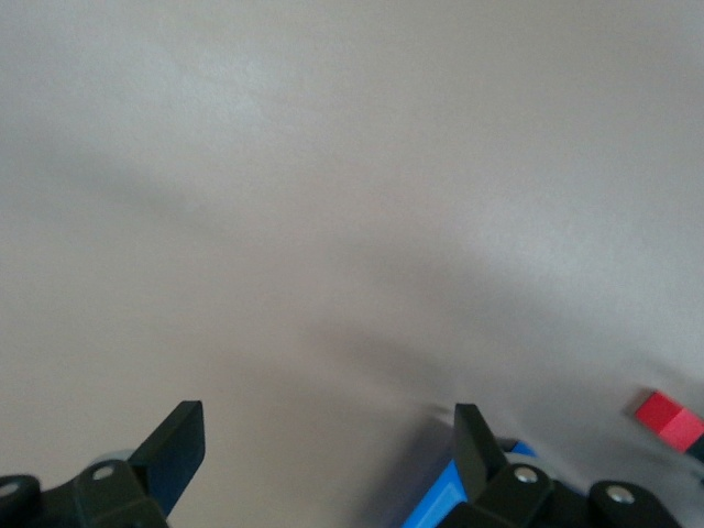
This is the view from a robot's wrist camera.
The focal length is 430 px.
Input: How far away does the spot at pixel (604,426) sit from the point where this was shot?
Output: 42 centimetres
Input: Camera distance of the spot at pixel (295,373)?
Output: 41 centimetres
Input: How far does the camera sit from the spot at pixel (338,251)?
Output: 38 centimetres
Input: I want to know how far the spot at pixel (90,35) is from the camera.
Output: 34 centimetres
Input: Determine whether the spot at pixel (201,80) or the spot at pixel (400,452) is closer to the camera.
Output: the spot at pixel (201,80)
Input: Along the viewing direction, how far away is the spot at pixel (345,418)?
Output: 42 centimetres
